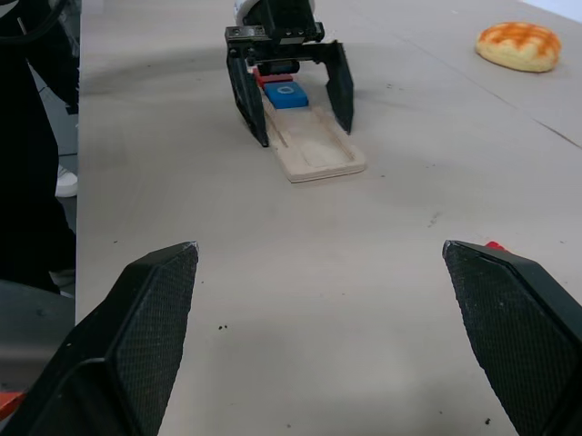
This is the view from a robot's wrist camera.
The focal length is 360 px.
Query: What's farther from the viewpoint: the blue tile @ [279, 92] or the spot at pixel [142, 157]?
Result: The blue tile @ [279, 92] is farther.
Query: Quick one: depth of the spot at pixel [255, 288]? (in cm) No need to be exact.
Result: About 18 cm from the camera.
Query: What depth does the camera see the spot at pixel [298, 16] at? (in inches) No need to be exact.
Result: 11 in, roughly.
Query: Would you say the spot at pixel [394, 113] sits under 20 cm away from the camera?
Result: no
